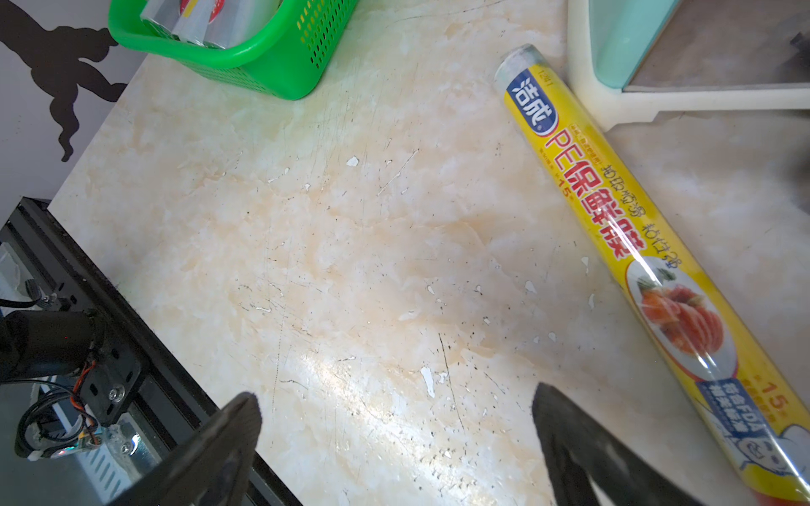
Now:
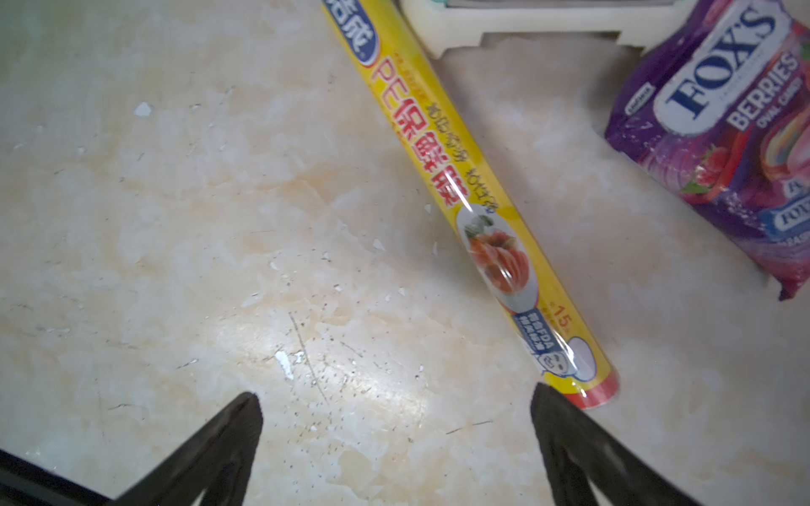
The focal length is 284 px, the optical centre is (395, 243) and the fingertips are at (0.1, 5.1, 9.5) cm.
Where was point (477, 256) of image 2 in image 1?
[650, 311]
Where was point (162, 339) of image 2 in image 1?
[332, 333]
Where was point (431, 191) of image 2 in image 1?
[597, 242]
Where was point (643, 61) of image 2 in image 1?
out of view
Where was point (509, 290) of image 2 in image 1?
[694, 352]
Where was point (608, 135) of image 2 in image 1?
out of view
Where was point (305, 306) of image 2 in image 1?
[454, 330]
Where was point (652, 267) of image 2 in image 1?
out of view
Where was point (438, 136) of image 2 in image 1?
[612, 193]
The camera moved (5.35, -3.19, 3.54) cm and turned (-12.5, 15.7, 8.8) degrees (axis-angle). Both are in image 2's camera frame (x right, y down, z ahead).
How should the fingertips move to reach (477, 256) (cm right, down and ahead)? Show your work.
In image 1: (650, 311)
Lens distortion: small
Without the rotation = (650, 311) rotated by (12.5, -15.7, -8.8) degrees = (534, 215)
Disparity in x = 534 - 477 = 57 px
Pixels from centre = 534 - 395 = 139 px
Depth = (focal length · move right - pixels from centre · move ahead) / disparity = (284 · 5.35 - 139 · 3.54) / 57 = (1519.4 - 492.06) / 57 = 1027.34 / 57 = 18.0 cm
Right of the camera = (x - centre x) · depth / focal length = (477 - 395) · 18.0 / 284 = 5.2 cm
Down from the camera = (y - centre y) · depth / focal length = (256 - 243) · 18.0 / 284 = 0.8 cm
From the fingertips = (right, down, depth) - fingertips = (5.2, 0.8, 18.0) - (0.1, 5.1, 9.5) = (5.1, -4.3, 8.5) cm
Between the fingers? no
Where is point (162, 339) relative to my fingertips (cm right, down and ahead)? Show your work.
In image 1: (332, 333)
Lens distortion: small
Without the rotation = (332, 333) rotated by (12.5, -15.7, -8.8) degrees = (260, 289)
Disparity in x = 260 - 162 = 98 px
Pixels from centre = 260 - 395 = -135 px
Depth = (focal length · move right - pixels from centre · move ahead) / disparity = (284 · 5.35 - (-135) · 3.54) / 98 = (1519.4 - (-477.9)) / 98 = 1997.3 / 98 = 20.4 cm
Right of the camera ≈ -16.7 cm
Down from the camera ≈ 6.5 cm
From the fingertips = (right, down, depth) - fingertips = (-16.7, 6.5, 20.4) - (0.1, 5.1, 9.5) = (-16.8, 1.4, 10.9) cm
Between the fingers? no
